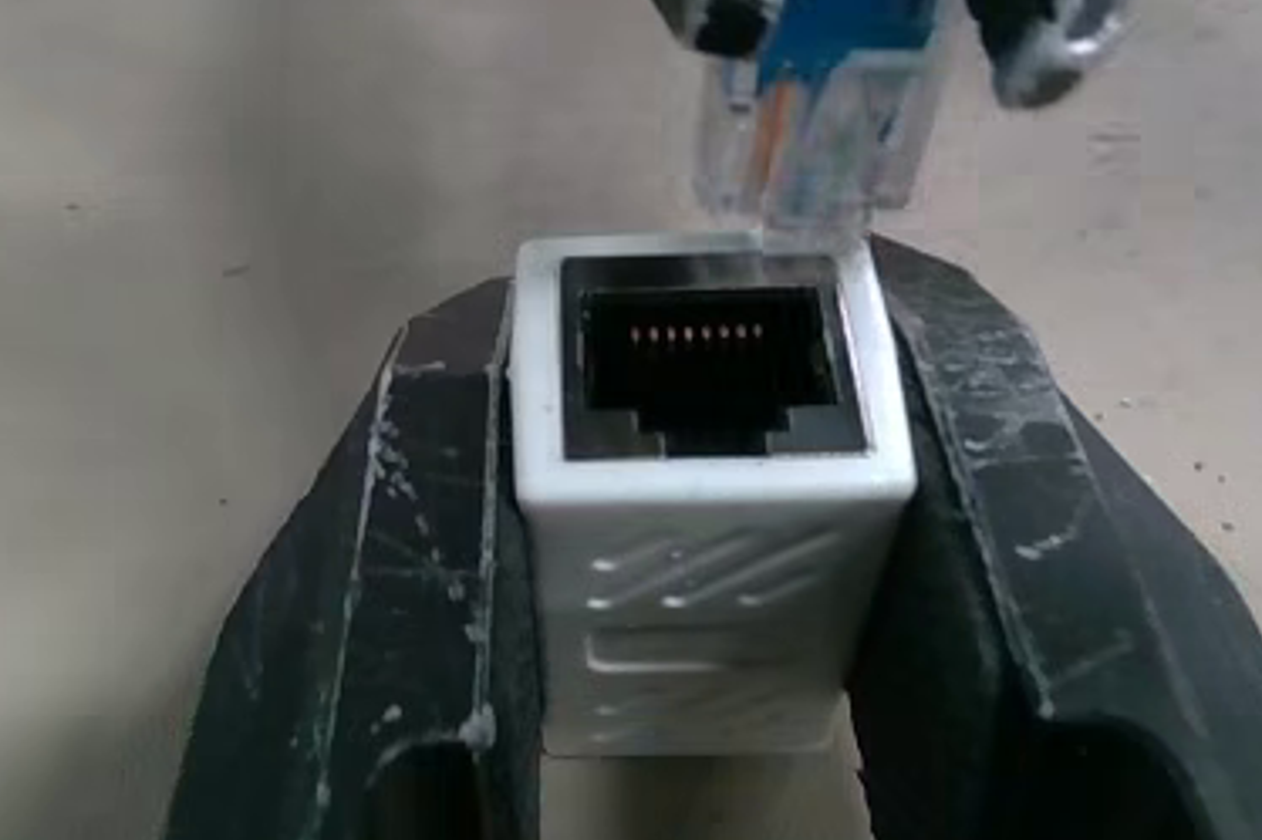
the tiny white cube-like plastic coupler max extent: 3 cm.
required jaw opening for the tiny white cube-like plastic coupler: 2 cm.
sensor-to-tiny white cube-like plastic coupler distance: 7 cm.
